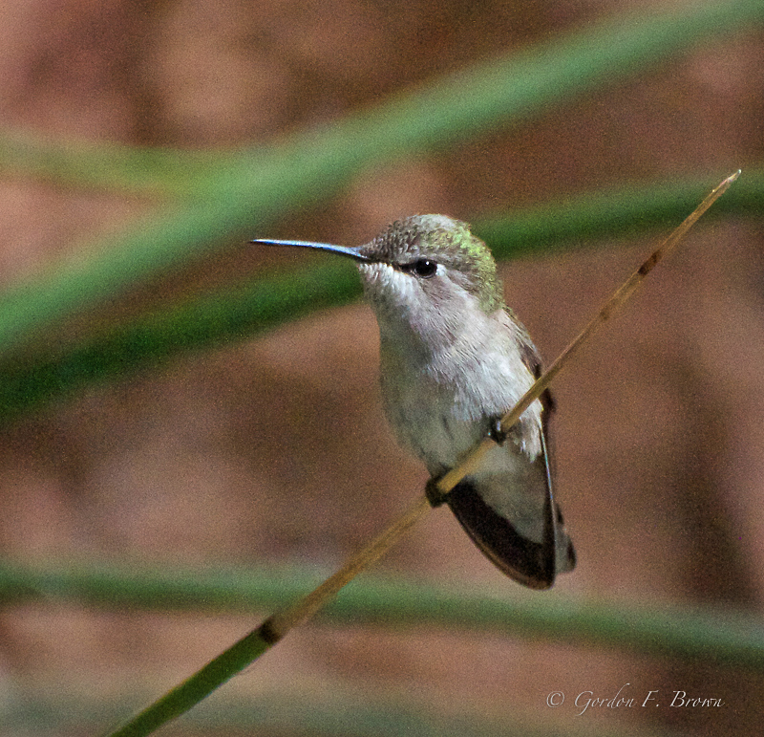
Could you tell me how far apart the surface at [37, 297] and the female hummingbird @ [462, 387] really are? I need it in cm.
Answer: 7.1 centimeters
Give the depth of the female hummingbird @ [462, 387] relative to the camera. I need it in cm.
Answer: 21.6 centimeters
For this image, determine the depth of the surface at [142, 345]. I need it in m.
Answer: 0.192 meters
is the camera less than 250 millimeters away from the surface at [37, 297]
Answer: Yes
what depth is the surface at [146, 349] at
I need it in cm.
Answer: 19.1 centimeters
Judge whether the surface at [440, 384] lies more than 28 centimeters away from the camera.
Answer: No
